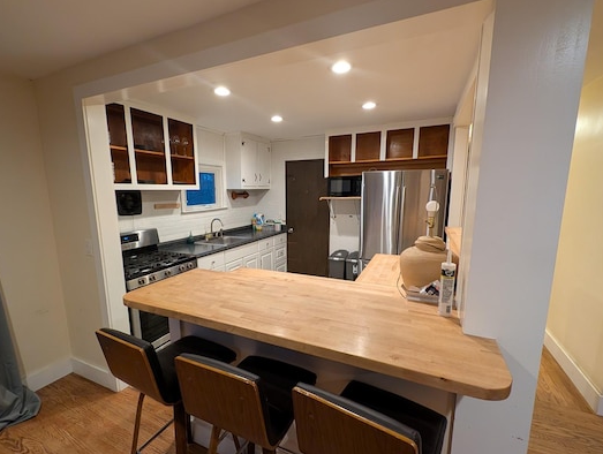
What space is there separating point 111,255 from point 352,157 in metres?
2.92

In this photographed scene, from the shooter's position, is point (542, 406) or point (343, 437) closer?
point (343, 437)

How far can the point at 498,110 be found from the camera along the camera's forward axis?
0.92m

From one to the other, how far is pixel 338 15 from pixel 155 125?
2.29 meters

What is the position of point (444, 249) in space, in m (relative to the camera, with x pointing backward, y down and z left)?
(-1.51, 0.12, -0.74)

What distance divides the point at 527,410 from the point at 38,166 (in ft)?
10.3

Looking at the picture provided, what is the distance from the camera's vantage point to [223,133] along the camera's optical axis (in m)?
3.86

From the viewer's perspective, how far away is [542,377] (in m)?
2.42

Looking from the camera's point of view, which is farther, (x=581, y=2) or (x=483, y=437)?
(x=483, y=437)

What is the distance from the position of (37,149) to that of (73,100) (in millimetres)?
540

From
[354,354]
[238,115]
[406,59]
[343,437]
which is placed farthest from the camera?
[238,115]

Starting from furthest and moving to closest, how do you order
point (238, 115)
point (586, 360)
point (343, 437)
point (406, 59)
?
point (238, 115) → point (586, 360) → point (406, 59) → point (343, 437)

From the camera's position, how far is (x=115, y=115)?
2402mm

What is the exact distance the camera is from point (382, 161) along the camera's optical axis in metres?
3.71

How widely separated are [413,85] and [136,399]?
3.17 meters

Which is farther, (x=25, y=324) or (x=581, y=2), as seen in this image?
(x=25, y=324)

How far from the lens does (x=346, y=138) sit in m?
3.83

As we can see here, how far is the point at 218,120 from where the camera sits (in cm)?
324

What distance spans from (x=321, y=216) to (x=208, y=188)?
1727 millimetres

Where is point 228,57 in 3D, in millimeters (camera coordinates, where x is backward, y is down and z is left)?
(-1337, -791, 344)

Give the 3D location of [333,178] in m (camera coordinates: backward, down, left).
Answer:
(-3.87, -0.65, -0.42)

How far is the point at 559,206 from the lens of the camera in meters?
0.90

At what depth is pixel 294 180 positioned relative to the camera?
4.53 m
